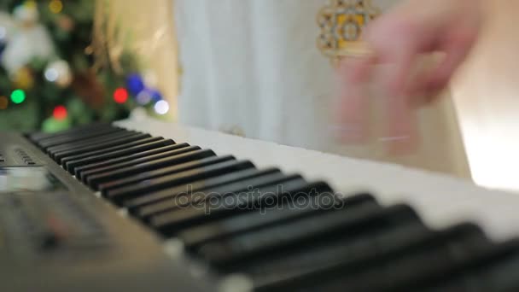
Q: What is the depth value of the black piano key at (302, 232) in cm?
A: 31 cm
